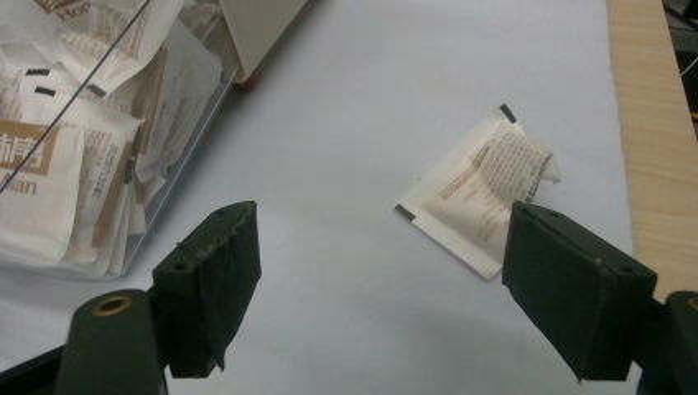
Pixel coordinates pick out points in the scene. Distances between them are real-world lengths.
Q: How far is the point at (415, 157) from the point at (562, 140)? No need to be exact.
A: About 7 cm.
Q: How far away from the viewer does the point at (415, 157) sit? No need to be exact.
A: About 18 cm.
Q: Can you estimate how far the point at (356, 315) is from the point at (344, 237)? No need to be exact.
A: About 3 cm.
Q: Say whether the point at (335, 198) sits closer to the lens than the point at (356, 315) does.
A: No.
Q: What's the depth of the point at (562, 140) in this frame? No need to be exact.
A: About 18 cm.
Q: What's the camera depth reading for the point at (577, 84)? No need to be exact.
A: About 20 cm.
